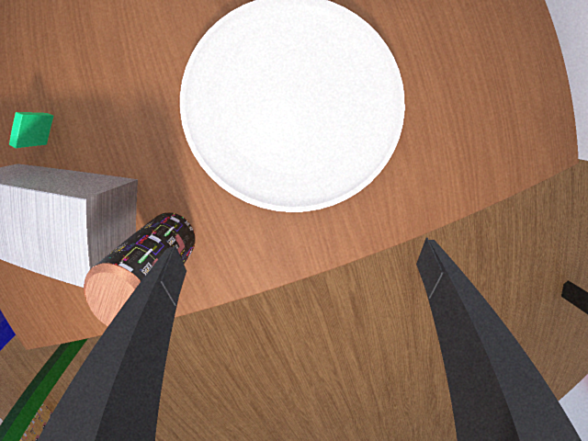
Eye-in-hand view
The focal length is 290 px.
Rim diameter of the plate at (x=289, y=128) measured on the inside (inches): 7.7
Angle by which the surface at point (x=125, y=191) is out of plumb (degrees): 0
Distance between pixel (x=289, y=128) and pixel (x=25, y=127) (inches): 10.9
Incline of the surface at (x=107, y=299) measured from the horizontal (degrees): 0
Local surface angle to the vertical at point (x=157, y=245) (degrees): 0
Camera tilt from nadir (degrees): 17
